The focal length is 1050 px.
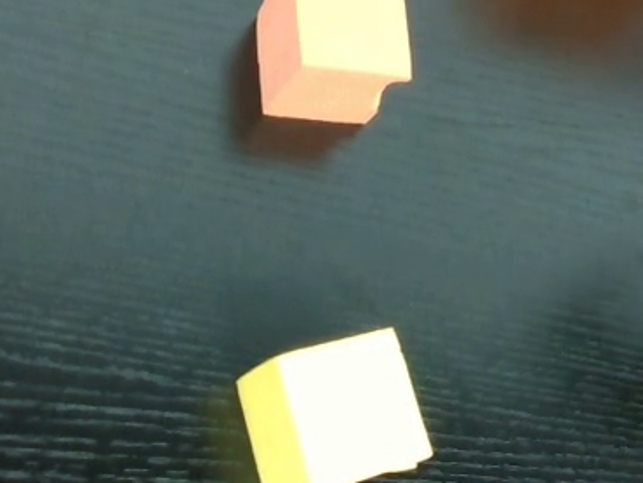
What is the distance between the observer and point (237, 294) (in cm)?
32.0

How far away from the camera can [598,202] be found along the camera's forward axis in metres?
0.386

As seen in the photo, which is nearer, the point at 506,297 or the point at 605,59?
the point at 506,297

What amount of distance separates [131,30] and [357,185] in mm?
87

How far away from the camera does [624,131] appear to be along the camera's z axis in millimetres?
403

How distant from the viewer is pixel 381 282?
0.341 m

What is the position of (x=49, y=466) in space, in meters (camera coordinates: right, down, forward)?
(-0.071, 0.059, 0.286)

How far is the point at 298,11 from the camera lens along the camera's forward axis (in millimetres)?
317

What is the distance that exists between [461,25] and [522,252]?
0.298 ft

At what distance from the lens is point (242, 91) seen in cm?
34.4

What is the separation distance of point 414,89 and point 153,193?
0.105 meters

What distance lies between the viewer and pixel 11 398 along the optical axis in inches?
11.32

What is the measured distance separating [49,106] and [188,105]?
4.2 centimetres

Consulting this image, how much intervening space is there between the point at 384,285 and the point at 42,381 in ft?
0.359

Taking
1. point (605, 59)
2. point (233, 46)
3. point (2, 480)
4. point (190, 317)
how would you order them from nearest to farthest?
point (2, 480), point (190, 317), point (233, 46), point (605, 59)

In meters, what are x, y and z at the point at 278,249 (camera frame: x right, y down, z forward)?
(-0.013, 0.002, 0.331)

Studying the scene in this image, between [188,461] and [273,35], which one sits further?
[273,35]

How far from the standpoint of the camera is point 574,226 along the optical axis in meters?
0.378

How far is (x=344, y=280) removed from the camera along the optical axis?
336 mm

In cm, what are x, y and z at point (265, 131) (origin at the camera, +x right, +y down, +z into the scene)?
(-1.8, -3.6, 34.3)

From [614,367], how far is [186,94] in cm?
17.4

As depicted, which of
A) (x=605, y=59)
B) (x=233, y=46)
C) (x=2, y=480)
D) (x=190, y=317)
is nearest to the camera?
(x=2, y=480)
